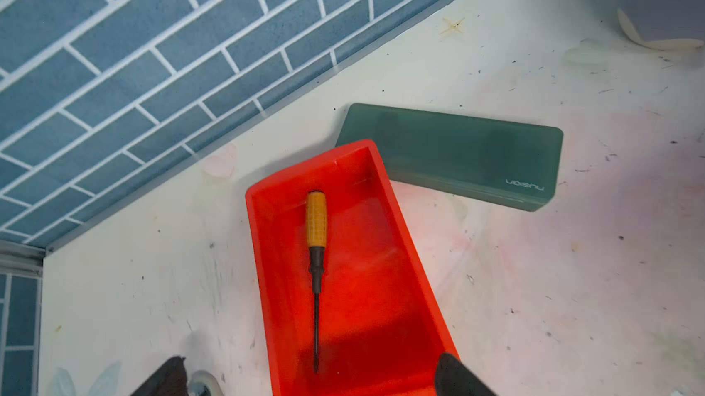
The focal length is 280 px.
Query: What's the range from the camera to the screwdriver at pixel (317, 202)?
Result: Around 28.5 centimeters.
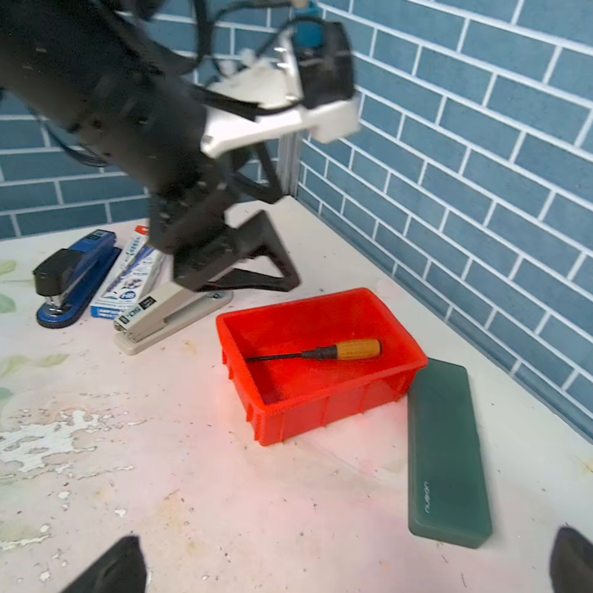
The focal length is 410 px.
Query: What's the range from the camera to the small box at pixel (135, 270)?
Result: Around 53.1 centimeters.
